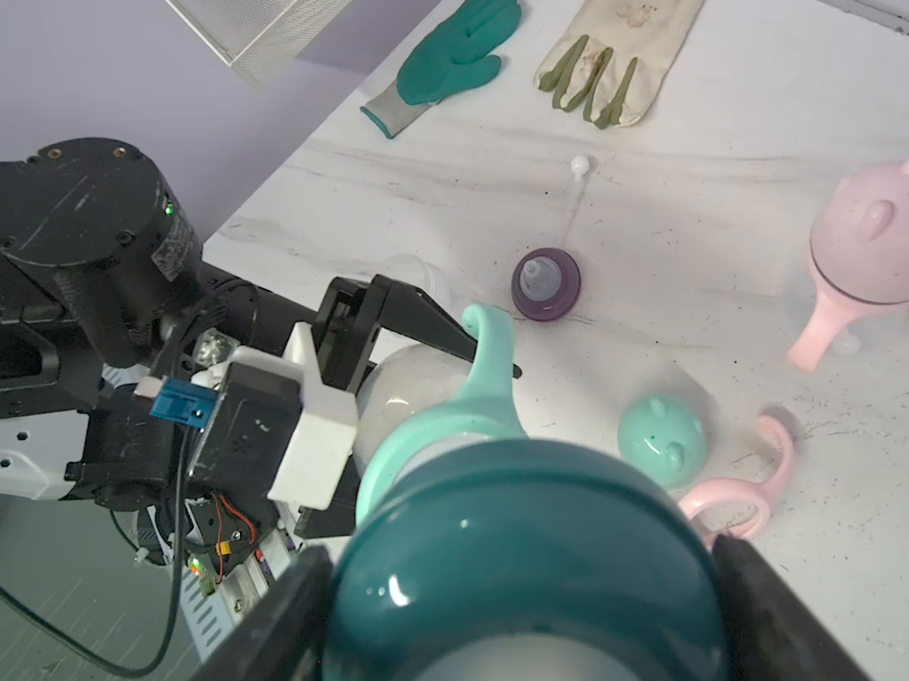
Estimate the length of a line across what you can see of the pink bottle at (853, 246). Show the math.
Actual size: about 7.0 cm
Endpoints: (826, 206), (897, 311)
Size in pixels = sqrt((897 - 826)^2 + (311 - 206)^2) = 127 px
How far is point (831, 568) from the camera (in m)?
0.360
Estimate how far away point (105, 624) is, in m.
0.510
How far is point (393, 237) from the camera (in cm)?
58.6
